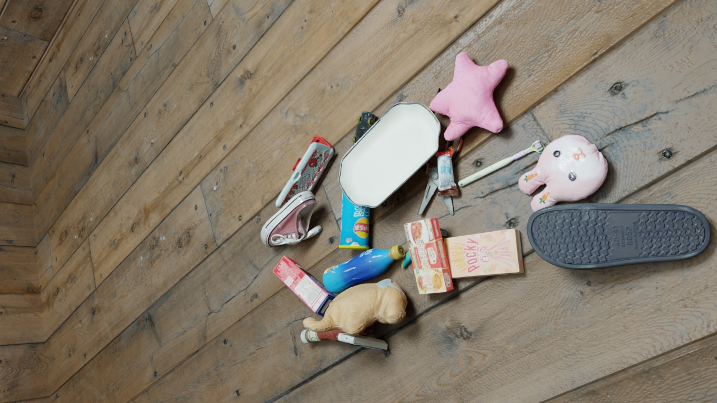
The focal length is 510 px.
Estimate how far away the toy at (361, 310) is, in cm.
111.4
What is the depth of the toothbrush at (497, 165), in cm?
103.0
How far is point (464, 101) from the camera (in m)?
1.03
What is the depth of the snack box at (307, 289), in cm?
128.1
